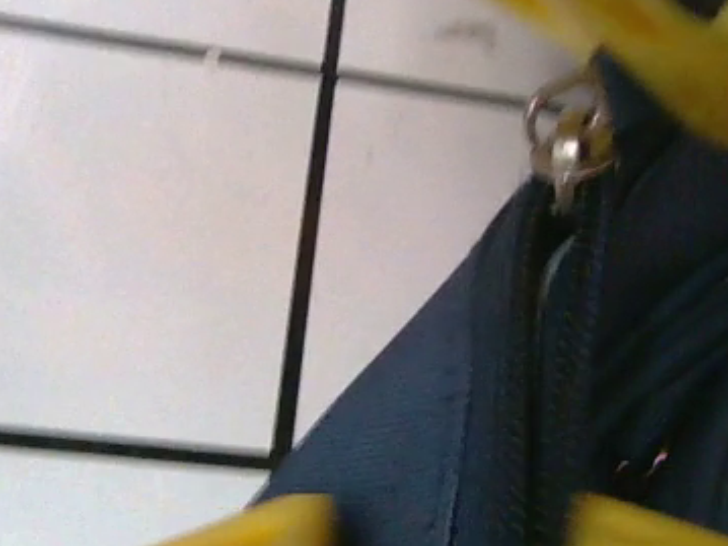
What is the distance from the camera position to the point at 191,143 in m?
0.185

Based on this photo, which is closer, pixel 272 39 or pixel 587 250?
pixel 587 250

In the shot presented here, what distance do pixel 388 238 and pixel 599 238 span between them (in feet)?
0.269

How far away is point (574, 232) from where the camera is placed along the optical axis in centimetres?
10.3

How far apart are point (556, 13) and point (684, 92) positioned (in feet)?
0.052

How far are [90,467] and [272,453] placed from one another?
3.2cm

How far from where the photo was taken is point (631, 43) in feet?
0.248

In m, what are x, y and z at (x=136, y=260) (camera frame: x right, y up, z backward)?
(-0.047, 0.003, -0.169)

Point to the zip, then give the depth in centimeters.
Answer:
(550, 417), 9.2 centimeters

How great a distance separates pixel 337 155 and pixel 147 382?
69mm

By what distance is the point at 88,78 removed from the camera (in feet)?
0.625

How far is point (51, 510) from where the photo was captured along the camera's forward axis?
142 mm

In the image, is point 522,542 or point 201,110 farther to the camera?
point 201,110

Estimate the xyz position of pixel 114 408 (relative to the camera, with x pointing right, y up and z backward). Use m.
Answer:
(-0.046, -0.025, -0.152)

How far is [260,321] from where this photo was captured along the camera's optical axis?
16.5cm

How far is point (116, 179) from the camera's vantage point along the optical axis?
6.99 inches

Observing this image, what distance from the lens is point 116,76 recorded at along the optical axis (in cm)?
19.2
